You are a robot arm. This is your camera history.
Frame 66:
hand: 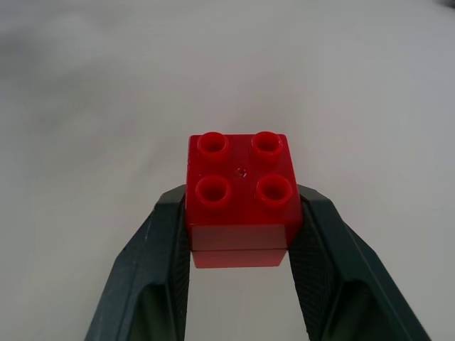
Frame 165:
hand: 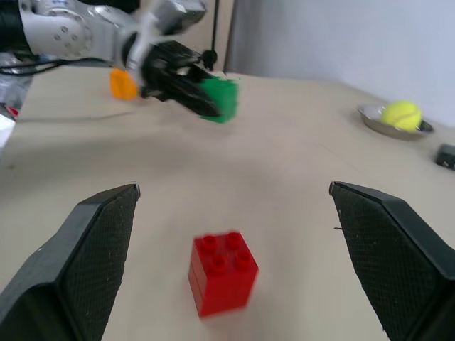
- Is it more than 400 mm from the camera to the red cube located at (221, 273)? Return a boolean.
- False
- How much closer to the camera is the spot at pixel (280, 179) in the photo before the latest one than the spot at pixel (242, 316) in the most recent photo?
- 106 mm.
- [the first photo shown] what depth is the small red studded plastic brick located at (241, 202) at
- 75 mm.
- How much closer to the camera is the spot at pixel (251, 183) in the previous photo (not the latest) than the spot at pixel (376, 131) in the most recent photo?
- 465 mm.
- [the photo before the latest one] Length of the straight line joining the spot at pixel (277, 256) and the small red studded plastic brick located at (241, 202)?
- 28 mm.
